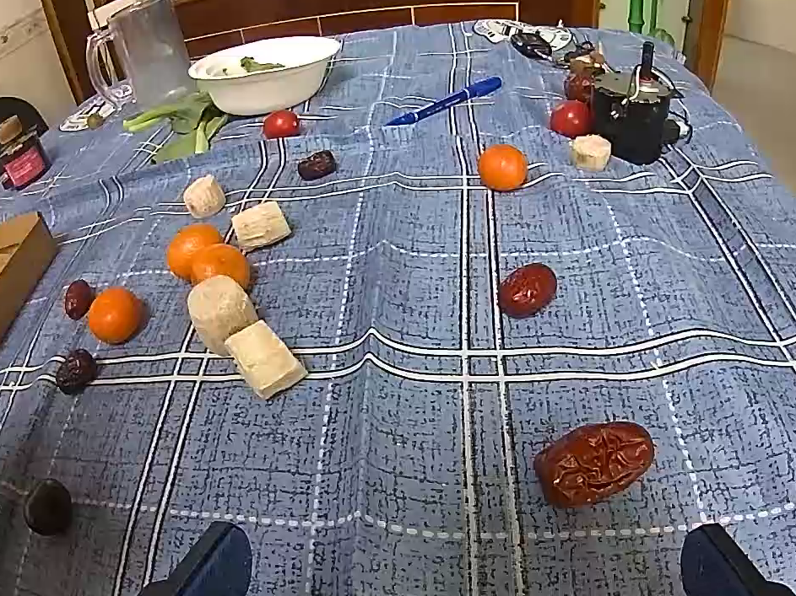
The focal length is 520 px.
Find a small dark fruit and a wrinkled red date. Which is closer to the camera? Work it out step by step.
Small dark fruit: at (78, 369), depth ≈ 22.4 cm
Wrinkled red date: at (589, 464), depth ≈ 17.1 cm
Depths: 17.1 < 22.4
Answer: wrinkled red date
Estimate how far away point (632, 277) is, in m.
0.251
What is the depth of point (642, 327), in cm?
23.2
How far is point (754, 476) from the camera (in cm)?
17.9
